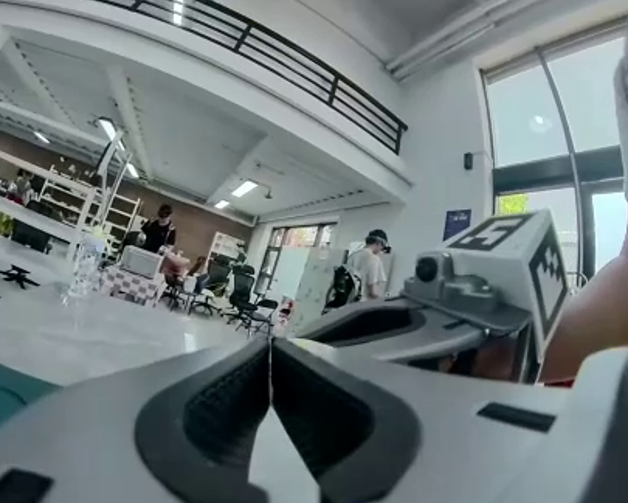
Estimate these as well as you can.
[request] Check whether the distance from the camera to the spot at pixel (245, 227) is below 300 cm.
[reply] no
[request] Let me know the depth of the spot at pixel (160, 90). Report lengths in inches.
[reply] ~78.3 in
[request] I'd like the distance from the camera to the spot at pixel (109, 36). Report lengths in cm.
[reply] ~104.2 cm
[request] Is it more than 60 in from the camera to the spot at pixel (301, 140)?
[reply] yes
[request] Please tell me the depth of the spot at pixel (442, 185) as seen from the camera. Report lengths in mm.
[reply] ~2666 mm
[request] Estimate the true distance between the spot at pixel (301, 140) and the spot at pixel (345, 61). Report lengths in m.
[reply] ~1.887 m
